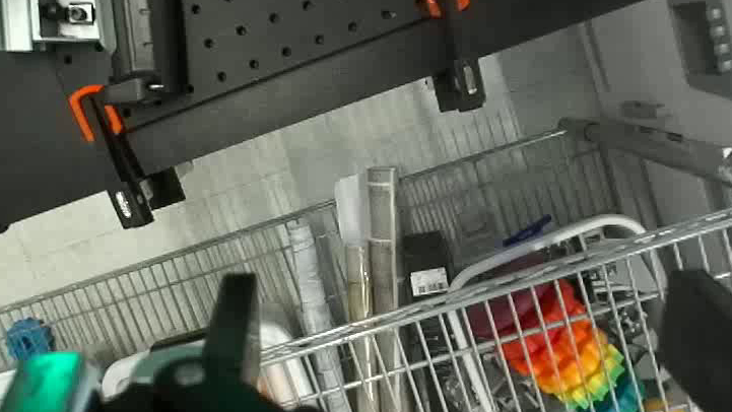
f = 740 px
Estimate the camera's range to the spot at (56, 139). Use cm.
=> 55.0
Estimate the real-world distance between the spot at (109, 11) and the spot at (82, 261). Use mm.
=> 884
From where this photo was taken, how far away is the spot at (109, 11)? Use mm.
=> 512
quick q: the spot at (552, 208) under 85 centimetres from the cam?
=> No.
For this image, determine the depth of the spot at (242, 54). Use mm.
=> 541
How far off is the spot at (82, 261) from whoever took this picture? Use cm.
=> 130.0
